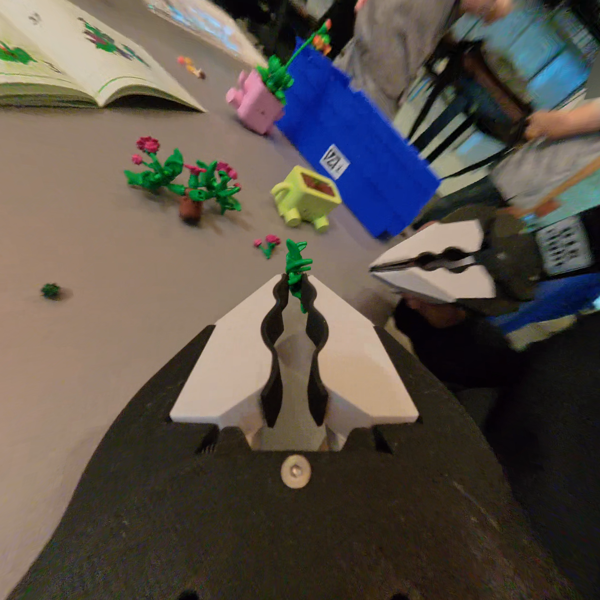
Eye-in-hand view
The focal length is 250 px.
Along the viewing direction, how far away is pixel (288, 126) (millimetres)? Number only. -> 403
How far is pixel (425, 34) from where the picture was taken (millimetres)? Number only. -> 1029
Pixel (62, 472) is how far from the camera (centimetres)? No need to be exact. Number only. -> 10
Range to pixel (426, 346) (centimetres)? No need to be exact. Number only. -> 29
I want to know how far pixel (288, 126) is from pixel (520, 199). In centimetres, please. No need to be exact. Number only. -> 158
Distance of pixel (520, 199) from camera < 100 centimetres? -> No.
